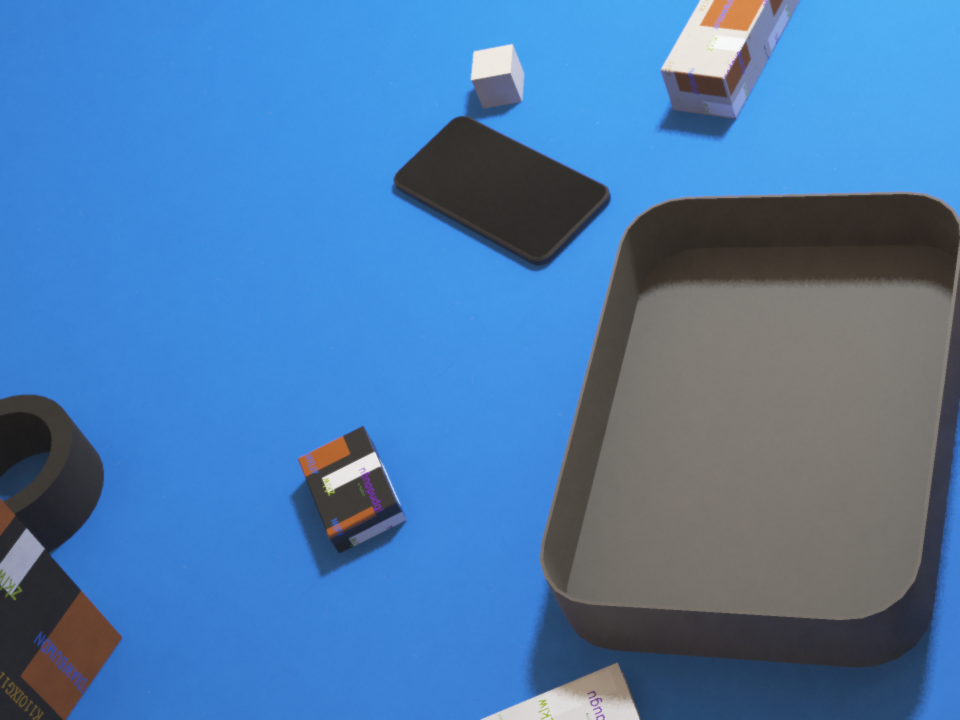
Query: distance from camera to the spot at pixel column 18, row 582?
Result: 3.8 ft
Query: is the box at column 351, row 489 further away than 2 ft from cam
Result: Yes
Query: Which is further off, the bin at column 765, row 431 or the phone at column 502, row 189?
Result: The phone
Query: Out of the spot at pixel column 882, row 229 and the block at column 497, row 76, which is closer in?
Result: The spot at pixel column 882, row 229
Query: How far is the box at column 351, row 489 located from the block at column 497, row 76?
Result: 1.2 ft
